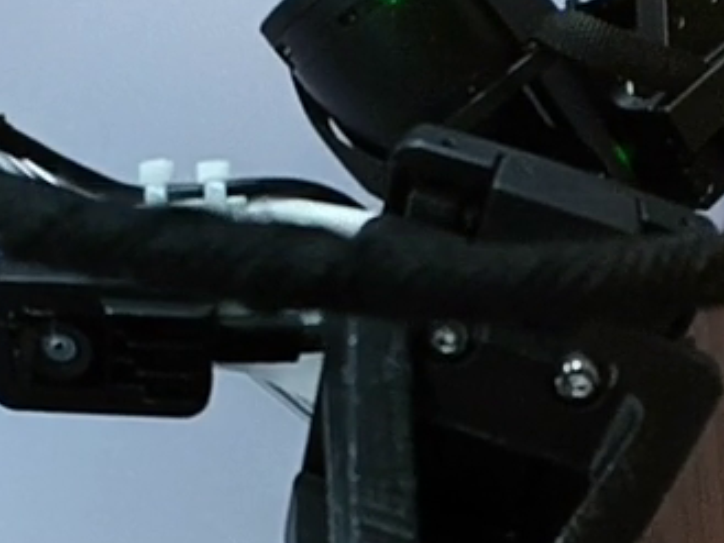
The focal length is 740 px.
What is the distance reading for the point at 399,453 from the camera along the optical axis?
0.098m

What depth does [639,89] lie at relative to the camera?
0.199 meters

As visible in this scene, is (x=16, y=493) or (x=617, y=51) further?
(x=16, y=493)

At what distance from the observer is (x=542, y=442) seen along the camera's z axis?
0.109 meters

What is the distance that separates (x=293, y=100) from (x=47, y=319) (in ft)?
1.910

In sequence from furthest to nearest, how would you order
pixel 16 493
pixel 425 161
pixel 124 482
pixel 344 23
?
pixel 124 482
pixel 16 493
pixel 344 23
pixel 425 161

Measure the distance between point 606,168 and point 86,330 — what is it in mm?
154

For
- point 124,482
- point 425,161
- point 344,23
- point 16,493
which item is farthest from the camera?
point 124,482

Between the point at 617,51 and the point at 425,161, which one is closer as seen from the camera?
the point at 425,161

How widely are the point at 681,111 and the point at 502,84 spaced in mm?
50

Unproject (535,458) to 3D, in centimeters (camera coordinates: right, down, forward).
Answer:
(2.7, 2.8, 10.9)

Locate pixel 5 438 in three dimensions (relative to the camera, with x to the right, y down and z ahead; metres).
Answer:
(-0.349, 0.157, 0.653)

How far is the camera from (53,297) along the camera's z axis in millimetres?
135

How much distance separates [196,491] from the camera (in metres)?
0.760

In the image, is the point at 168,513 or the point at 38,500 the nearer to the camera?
the point at 38,500

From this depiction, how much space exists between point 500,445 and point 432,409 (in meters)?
0.012

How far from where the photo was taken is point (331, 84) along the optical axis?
0.201 meters

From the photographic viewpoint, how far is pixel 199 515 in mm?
746

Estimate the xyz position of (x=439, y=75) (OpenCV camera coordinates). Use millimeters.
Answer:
(21, -52, 192)

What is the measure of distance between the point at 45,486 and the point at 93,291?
61.3 cm

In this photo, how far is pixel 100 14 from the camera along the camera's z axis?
69.4 cm

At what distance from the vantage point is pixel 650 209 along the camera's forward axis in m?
0.126
